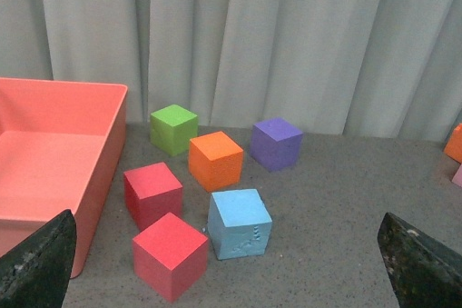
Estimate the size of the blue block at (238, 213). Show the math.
True size: about 8.2 cm
Edge pixels: (236, 190), (242, 256)
Size in pixels = sqrt((242 - 236)^2 + (256 - 190)^2) = 66 px
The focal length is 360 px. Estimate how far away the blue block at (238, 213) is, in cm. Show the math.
Distance = focal length * true size / size in pixels = 360 * 8.2 / 66 = 44.7 cm
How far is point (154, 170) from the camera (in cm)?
48.9
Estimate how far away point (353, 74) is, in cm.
65.9
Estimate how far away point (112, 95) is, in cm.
61.8
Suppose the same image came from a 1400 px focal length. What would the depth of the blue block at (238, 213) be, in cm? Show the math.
Distance = focal length * true size / size in pixels = 1400 * 8.2 / 66 = 173.9 cm
